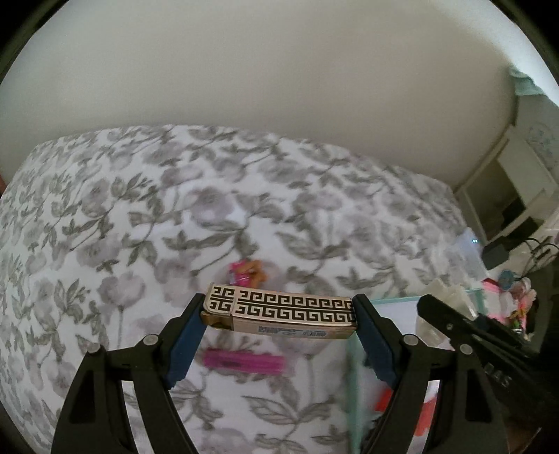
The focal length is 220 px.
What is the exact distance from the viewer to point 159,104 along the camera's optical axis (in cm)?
33.3

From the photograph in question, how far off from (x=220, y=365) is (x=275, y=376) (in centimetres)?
5.7

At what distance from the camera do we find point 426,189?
15.52 inches

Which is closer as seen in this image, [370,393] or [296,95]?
[370,393]

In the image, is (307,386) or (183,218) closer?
(307,386)

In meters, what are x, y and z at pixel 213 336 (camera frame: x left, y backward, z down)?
(0.066, -0.199, 0.099)

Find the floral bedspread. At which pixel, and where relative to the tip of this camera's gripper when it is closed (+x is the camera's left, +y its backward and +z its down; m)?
(157, 217), offset (0.159, -0.120, -0.065)

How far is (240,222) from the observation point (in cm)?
26.8

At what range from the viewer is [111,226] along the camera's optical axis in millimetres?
232

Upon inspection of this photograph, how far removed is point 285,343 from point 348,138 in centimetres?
41.1

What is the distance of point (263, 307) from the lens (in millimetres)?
100

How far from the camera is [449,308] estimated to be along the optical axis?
4.25 inches

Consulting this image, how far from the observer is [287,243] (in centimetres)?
26.4

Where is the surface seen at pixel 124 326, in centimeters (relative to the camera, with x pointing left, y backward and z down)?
(17.1, -17.9, 9.6)

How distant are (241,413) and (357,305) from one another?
173mm

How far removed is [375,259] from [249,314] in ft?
0.765

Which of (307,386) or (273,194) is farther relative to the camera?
(273,194)

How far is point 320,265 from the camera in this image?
25.8 centimetres
